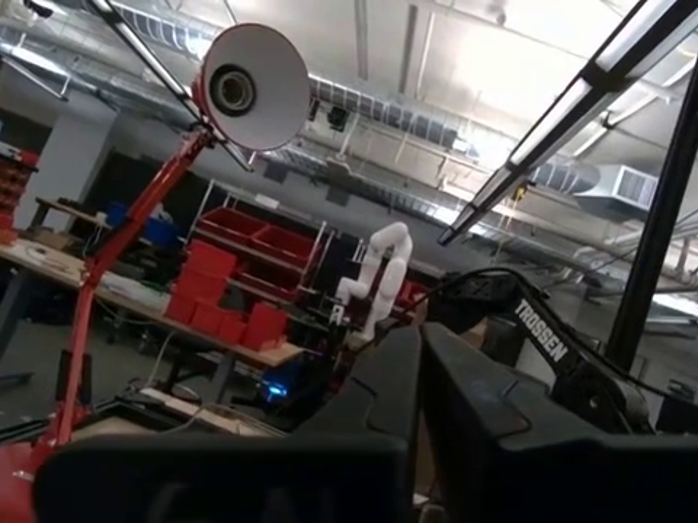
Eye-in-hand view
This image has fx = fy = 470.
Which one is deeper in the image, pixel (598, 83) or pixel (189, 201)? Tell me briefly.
Looking at pixel (189, 201) and pixel (598, 83), the one further back is pixel (189, 201).
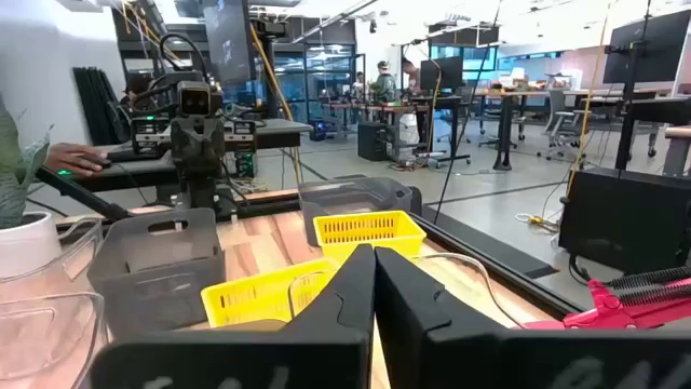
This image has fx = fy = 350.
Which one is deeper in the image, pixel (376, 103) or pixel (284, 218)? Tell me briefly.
Looking at pixel (284, 218) and pixel (376, 103), the one further back is pixel (376, 103).
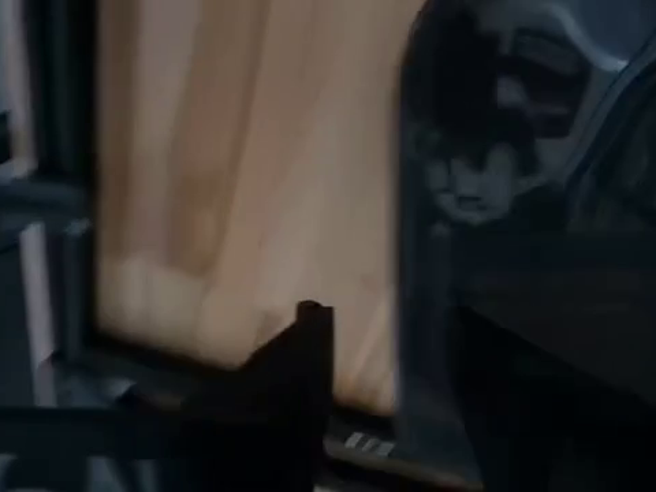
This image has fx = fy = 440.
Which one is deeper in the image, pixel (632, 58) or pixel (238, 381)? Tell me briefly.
Looking at pixel (238, 381) and pixel (632, 58), the one further back is pixel (632, 58).
